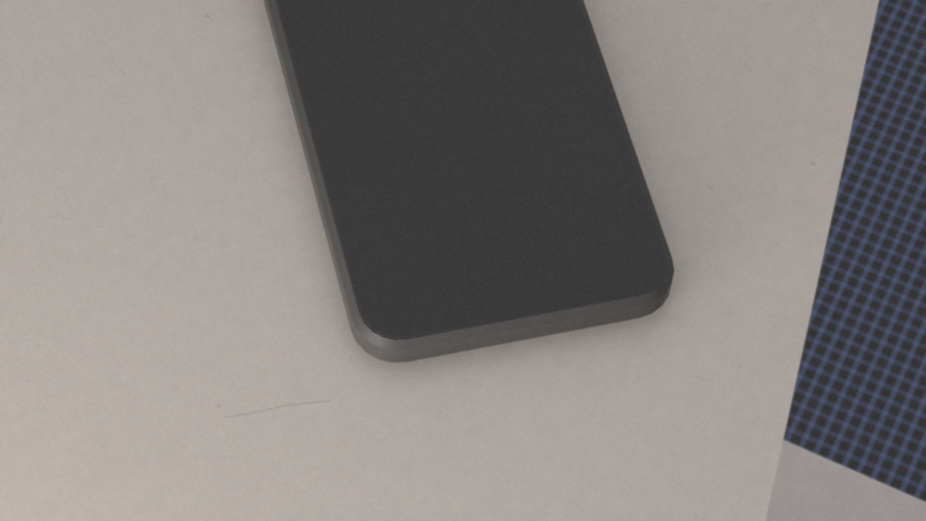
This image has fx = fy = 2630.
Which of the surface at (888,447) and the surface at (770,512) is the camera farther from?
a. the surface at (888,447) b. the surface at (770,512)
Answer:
a. the surface at (888,447)
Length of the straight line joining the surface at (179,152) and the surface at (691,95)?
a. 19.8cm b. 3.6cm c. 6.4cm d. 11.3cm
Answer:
d. 11.3cm
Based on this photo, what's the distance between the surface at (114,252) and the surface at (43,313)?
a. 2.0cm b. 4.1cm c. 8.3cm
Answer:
a. 2.0cm
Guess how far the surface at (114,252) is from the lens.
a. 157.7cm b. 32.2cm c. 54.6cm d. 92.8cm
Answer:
c. 54.6cm
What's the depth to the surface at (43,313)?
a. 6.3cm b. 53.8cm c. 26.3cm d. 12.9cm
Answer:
b. 53.8cm
